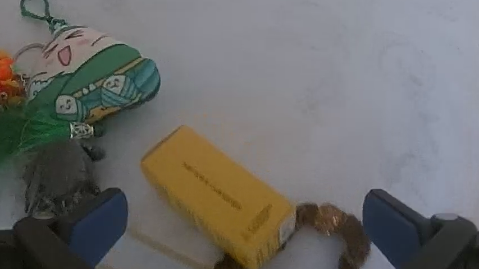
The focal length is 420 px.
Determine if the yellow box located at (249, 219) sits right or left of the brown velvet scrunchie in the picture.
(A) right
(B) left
B
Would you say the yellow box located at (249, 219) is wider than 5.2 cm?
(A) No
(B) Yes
A
